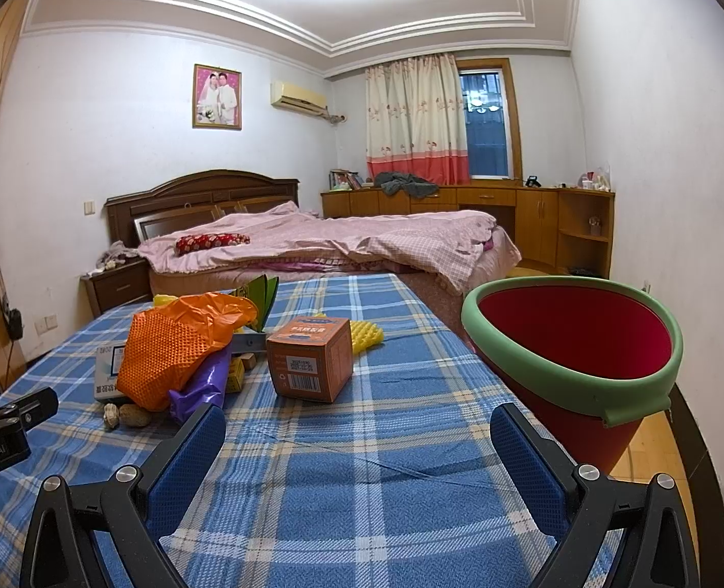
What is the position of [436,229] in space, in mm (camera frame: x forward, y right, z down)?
(1162, 282, -246)

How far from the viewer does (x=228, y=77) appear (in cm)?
230.3

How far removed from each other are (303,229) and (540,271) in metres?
2.173

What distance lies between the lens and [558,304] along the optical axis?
35.9 cm

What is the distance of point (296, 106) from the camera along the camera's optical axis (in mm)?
3082

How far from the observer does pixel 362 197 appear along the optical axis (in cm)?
357.5

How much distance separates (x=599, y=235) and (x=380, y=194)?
2.314m

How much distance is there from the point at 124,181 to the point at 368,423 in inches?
97.12

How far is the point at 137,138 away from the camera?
5.632ft

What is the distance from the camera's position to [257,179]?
2.802 m

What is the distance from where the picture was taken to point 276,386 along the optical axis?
207 mm

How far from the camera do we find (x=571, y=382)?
0.175 m

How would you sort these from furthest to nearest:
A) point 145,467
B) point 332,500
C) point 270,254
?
point 270,254 > point 332,500 > point 145,467

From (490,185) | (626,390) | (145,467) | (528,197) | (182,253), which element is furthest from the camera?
(490,185)

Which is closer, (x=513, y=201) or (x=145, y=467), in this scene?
(x=145, y=467)

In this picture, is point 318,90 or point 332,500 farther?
point 318,90

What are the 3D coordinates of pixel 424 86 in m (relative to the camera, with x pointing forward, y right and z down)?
(3.047, 0.718, -2.429)

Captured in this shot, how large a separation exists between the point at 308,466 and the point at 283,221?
8.591 feet

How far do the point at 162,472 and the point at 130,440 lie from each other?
15.2cm

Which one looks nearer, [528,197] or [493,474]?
[493,474]

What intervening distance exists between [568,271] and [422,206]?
1631 millimetres

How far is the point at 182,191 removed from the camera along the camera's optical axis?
6.974 feet

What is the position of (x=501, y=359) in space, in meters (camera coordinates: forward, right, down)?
(0.217, 0.105, 0.048)
